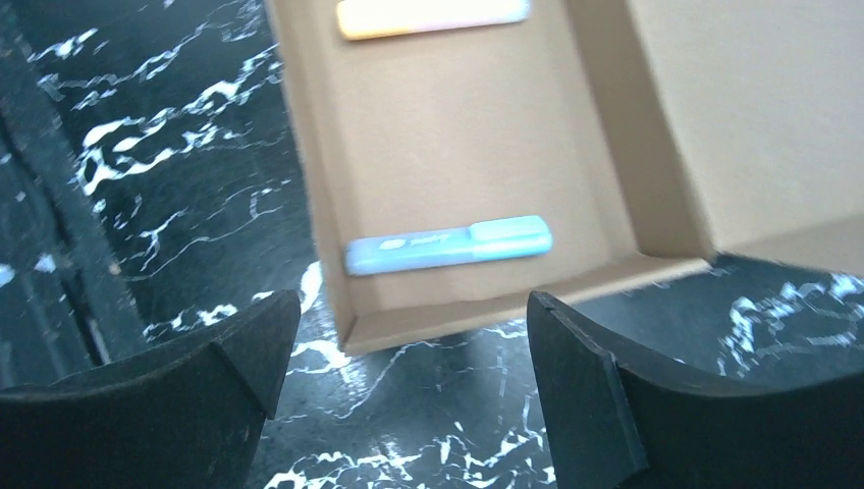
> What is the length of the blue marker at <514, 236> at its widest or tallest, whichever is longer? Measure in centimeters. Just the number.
11.9
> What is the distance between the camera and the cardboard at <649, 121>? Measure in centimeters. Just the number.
23.5
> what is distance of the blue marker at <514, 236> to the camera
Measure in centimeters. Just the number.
25.3
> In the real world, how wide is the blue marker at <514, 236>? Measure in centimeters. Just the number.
2.1
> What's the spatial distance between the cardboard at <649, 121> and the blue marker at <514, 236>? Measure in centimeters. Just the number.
9.4
